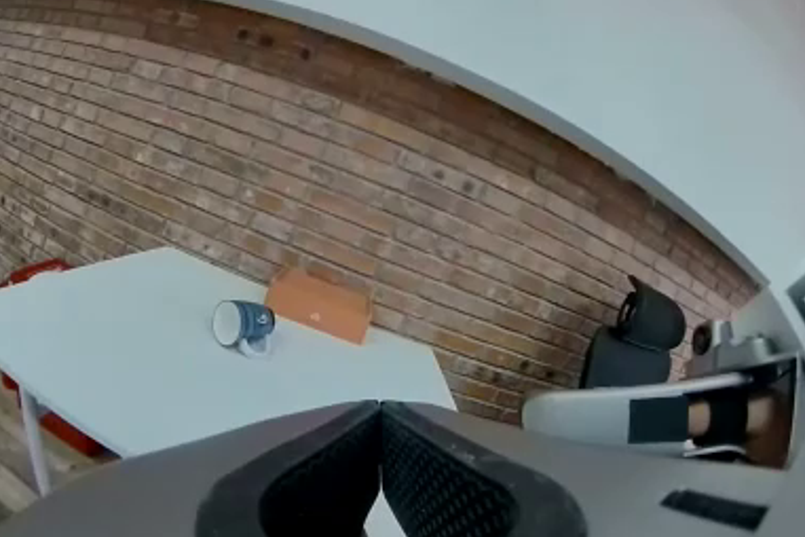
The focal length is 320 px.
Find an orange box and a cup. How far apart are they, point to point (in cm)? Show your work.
Orange box: at (296, 297), depth ≈ 68.7 cm
Cup: at (241, 326), depth ≈ 47.9 cm
Gap in the image plane ≈ 4.6 cm
Depth gap = 68.7 − 47.9 = 20.8 cm
Total distance = √(gap in the image plane² + depth gap²) = √(4.6² + 20.8²) = 21.3 cm
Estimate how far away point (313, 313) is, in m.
0.69
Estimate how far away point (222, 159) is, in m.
0.78
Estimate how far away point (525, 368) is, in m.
0.87
